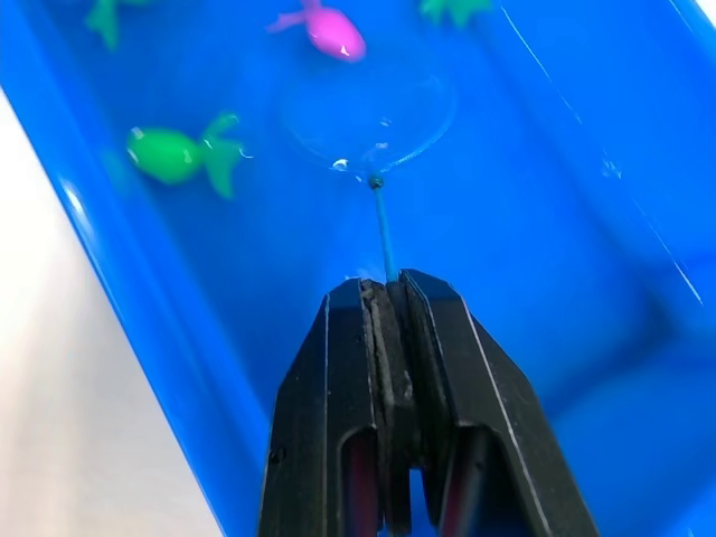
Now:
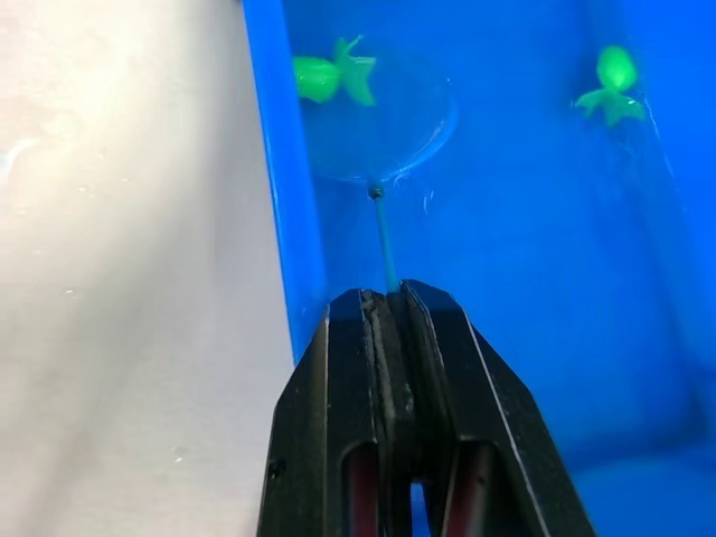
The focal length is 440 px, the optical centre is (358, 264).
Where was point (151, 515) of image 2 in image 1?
out of view
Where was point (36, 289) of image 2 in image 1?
out of view
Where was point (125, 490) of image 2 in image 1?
out of view
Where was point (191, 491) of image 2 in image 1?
out of view
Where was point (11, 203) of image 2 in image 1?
out of view
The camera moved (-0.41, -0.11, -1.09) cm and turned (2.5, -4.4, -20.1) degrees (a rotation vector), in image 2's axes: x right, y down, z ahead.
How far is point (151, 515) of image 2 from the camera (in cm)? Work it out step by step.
In image 1: out of view, so can't triangulate
Estimated depth ~ 13.7 cm
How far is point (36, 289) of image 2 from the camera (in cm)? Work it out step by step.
In image 1: out of view, so can't triangulate
Estimated depth ~ 15.1 cm
